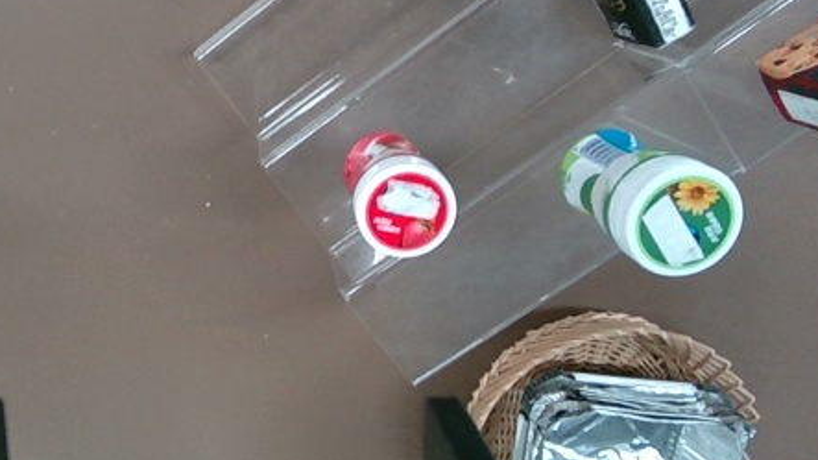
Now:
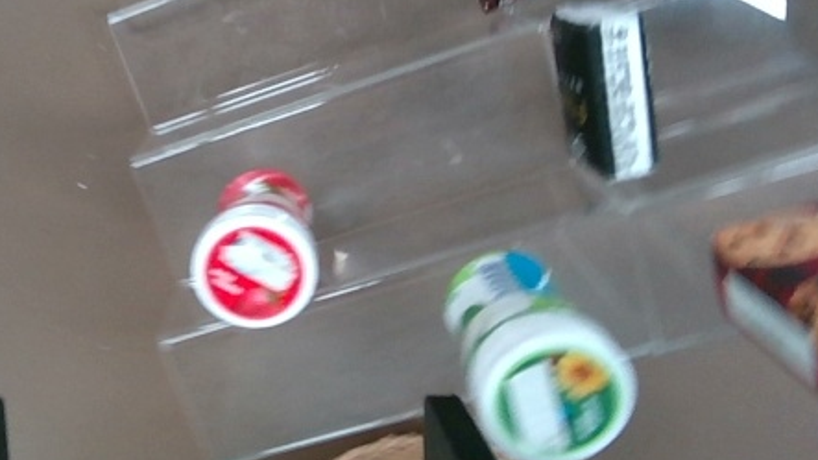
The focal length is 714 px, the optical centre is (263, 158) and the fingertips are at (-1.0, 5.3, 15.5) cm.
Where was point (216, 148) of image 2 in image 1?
[328, 130]
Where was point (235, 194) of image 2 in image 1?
[359, 161]
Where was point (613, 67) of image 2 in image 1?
out of view
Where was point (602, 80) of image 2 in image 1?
out of view
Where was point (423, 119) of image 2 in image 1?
[488, 51]
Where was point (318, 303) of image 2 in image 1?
[461, 220]
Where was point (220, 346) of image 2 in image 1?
[395, 280]
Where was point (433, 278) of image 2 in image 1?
[541, 173]
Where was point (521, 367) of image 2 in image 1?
[650, 203]
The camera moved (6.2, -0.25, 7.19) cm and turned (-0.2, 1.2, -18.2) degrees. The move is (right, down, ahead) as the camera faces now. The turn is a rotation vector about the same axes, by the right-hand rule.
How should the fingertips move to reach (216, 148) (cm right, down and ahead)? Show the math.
Same point in image 1: (328, 130)
Lens distortion: small
With the camera's turn undone = (328, 130) rotated by (0.2, -1.2, 18.2) degrees = (319, 147)
Shift in x = 319 − 216 = 103 px
Pixels from centre = 319 − 263 = 56 px
Depth = (focal length × move right − pixels from centre × move ahead) / shift = (714 × 6.2 − 56 × 7.19) / 103 = (4426.8 − 402.64) / 103 = 4024.16 / 103 = 39.1 cm
Right of the camera = (x − centre x) × depth / focal length = (216 − 263) × 39.1 / 714 = -2.6 cm
Down from the camera = (y − centre y) × depth / focal length = (148 − 158) × 39.1 / 714 = -0.5 cm
Offset = (right, down, depth) − fingertips = (-2.6, -0.5, 39.1) − (-1.0, 5.3, 15.5) = (-1.6, -5.8, 23.6) cm
Between the fingers? no
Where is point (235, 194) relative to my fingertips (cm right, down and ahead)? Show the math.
Same point in image 1: (359, 161)
Lens distortion: small
With the camera's turn undone = (359, 161) rotated by (0.2, -1.2, 18.2) degrees = (339, 186)
Shift in x = 339 − 235 = 104 px
Pixels from centre = 339 − 263 = 76 px
Depth = (focal length × move right − pixels from centre × move ahead) / shift = (714 × 6.2 − 76 × 7.19) / 104 = (4426.8 − 546.44) / 104 = 3880.36 / 104 = 37.3 cm
Right of the camera = (x − centre x) × depth / focal length = (235 − 263) × 37.3 / 714 = -1.5 cm
Down from the camera = (y − centre y) × depth / focal length = (194 − 158) × 37.3 / 714 = 1.9 cm
Offset = (right, down, depth) − fingertips = (-1.5, 1.9, 37.3) − (-1.0, 5.3, 15.5) = (-0.5, -3.4, 21.8) cm
Between the fingers? no
